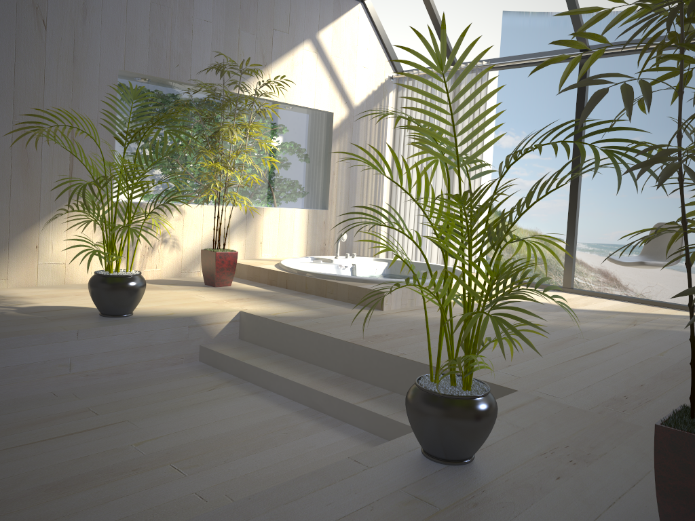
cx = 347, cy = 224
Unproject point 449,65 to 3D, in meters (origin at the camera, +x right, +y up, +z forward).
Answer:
(0.26, 0.40, 1.51)

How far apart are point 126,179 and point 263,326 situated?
111cm

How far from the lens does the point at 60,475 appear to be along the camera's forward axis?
2.01 m

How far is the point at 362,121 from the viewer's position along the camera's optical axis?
20.6 feet

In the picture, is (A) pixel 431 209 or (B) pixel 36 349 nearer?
(A) pixel 431 209

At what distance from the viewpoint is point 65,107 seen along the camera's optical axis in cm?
413

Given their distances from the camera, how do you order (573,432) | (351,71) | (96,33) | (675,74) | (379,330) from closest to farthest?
(675,74)
(573,432)
(379,330)
(96,33)
(351,71)

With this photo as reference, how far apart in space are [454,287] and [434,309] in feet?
8.21

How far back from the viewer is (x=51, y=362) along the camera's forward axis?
2851 millimetres

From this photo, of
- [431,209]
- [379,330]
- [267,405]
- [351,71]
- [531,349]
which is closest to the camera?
[431,209]

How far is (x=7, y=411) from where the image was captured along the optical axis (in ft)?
8.32

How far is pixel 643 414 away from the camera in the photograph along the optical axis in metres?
2.16

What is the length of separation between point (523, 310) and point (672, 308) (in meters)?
3.86

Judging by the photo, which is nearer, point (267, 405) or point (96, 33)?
point (267, 405)

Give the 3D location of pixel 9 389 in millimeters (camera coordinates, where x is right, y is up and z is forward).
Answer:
(-1534, -748, 2729)

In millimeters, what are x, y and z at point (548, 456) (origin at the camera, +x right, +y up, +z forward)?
(585, -676, 1752)

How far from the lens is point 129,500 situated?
6.15 feet

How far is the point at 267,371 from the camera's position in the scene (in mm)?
3010

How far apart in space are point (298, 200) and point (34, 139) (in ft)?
7.94

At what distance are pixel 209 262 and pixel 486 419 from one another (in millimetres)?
3193

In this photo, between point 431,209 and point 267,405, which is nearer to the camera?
point 431,209

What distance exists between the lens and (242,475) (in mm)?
2081

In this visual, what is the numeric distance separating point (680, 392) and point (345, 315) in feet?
6.01
